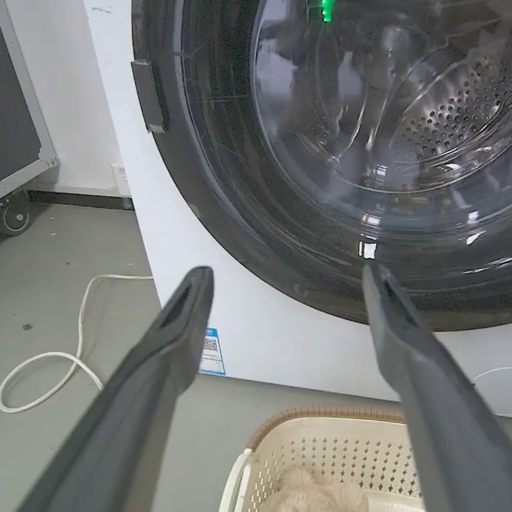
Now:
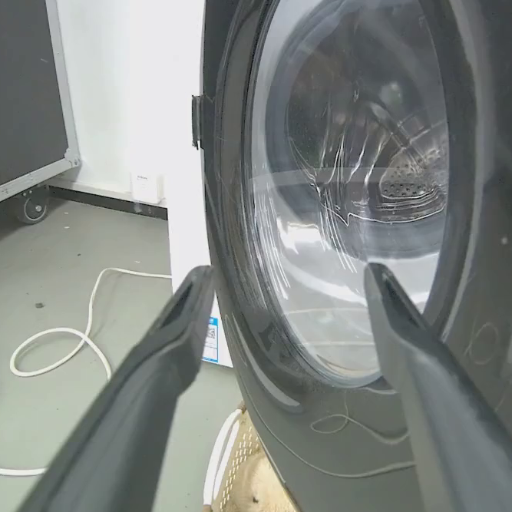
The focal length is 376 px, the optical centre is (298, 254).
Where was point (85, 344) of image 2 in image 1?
[77, 367]
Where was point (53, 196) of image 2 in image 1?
[35, 202]
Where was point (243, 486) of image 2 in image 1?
out of view
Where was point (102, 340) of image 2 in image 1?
[95, 359]
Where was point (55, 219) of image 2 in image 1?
[40, 227]
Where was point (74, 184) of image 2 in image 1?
[56, 185]
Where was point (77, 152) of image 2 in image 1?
[53, 150]
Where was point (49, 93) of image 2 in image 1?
[7, 88]
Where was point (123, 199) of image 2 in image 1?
[110, 196]
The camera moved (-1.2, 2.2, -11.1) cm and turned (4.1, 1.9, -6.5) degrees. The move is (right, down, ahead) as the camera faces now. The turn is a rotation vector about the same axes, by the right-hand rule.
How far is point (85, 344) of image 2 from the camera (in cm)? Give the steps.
Match in image 1: (77, 367)
Lens distortion: small
Corrected for the turn = (77, 367) rotated by (-4.1, -1.9, 6.5) degrees = (41, 372)
Parallax in x = 41 - 85 = -44 px
Pixels from centre = 41 - 298 = -257 px
Depth = (focal length · move right - pixels from centre · move ahead) / parallax = (376 · (-1.2) - (-257) · (-11.1)) / (-44) = (-451.2 - 2852.7) / (-44) = -3303.9 / (-44) = 75.1 cm
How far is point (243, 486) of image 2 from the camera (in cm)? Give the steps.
Match in image 1: out of view, so can't triangulate
Depth ≈ 45.1 cm
